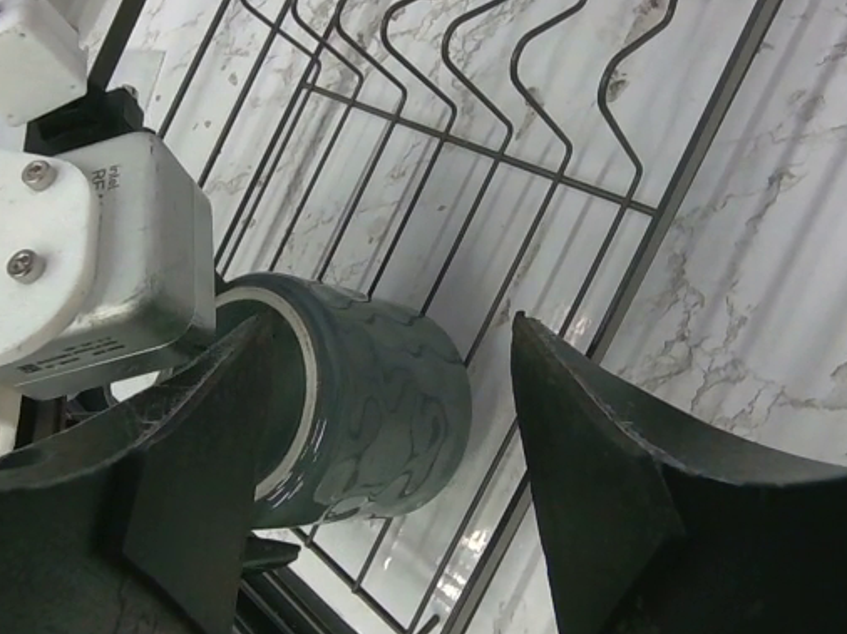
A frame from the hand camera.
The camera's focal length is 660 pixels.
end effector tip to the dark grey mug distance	75 mm.
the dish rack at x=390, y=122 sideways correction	Left 2 mm.
